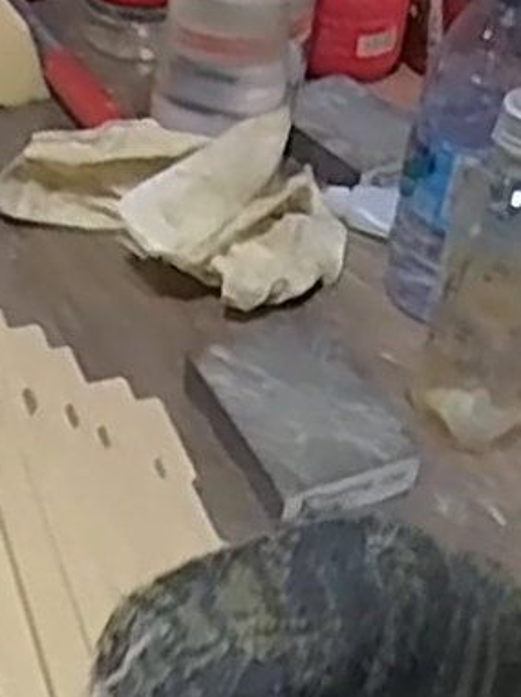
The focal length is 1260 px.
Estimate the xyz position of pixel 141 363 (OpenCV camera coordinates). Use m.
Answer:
(-0.058, 0.007, 0.613)

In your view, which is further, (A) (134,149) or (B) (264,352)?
(A) (134,149)

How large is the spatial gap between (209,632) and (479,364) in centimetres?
37.6

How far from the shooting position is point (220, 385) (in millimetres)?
576

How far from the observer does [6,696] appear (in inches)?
13.35

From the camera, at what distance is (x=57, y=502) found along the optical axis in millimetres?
439

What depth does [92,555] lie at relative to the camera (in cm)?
42.9

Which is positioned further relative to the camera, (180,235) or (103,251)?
(103,251)

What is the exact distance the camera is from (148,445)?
53.7cm

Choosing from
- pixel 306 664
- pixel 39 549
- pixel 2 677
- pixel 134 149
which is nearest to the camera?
pixel 306 664

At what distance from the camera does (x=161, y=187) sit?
24.56 inches

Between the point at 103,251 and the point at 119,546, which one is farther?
the point at 103,251

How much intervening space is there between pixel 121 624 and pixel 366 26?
2.077 feet

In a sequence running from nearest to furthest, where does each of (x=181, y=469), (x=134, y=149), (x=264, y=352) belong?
1. (x=181, y=469)
2. (x=264, y=352)
3. (x=134, y=149)

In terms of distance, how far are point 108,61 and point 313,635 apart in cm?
67.9

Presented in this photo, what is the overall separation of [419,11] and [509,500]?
420 mm

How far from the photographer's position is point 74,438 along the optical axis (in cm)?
48.9

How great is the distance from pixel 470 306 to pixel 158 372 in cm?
15.3

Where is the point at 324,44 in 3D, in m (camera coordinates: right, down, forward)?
(0.042, -0.199, 0.823)

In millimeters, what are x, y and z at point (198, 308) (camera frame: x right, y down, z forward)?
(-32, -21, 653)

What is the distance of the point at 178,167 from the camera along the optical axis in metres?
0.63

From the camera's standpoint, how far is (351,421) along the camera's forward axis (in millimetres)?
562

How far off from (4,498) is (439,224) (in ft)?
0.93
